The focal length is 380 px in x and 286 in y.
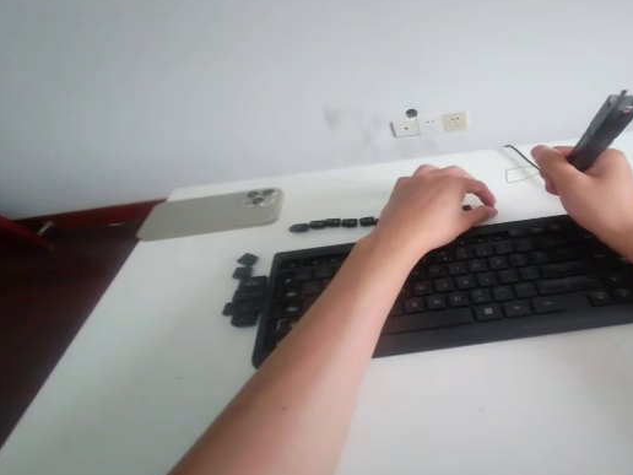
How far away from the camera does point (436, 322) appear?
12.12 inches

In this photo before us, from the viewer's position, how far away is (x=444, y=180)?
13.16 inches

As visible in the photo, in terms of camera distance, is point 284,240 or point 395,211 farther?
point 284,240

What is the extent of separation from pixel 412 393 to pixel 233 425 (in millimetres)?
118

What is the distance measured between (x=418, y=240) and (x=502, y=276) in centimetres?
8.8

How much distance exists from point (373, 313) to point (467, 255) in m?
0.116

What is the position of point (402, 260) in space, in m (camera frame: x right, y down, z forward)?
(0.068, 0.025, 0.303)

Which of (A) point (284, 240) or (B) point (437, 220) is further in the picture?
(A) point (284, 240)

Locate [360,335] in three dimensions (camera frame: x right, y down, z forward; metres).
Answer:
(0.032, 0.091, 0.281)

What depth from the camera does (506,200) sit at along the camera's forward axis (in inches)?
15.68

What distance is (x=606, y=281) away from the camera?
26.5cm

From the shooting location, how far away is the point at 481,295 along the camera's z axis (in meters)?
0.301

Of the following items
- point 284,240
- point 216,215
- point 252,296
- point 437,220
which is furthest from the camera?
point 216,215

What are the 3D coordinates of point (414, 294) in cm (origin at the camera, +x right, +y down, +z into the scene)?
(8.4, 6.6, 33.0)

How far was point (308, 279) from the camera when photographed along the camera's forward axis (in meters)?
0.386

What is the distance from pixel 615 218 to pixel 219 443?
1.041ft

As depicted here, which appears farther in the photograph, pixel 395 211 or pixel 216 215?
pixel 216 215

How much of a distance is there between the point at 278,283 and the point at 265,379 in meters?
0.141

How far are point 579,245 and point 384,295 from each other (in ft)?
0.616

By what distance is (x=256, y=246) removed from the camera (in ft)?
1.547

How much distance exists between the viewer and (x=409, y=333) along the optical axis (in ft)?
1.035

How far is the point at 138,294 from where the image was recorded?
46.8cm

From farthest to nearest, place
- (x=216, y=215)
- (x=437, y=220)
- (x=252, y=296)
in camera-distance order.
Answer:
(x=216, y=215), (x=252, y=296), (x=437, y=220)
